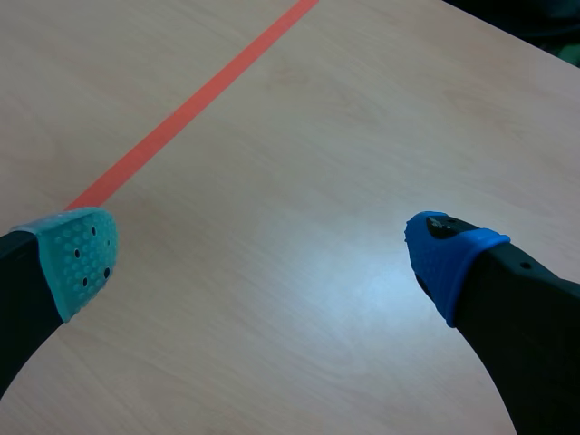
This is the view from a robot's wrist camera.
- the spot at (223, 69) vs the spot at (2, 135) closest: The spot at (2, 135)
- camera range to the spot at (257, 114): 376 mm
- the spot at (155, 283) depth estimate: 284 mm
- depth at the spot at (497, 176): 386 mm
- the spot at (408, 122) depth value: 403 mm
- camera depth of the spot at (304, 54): 428 mm
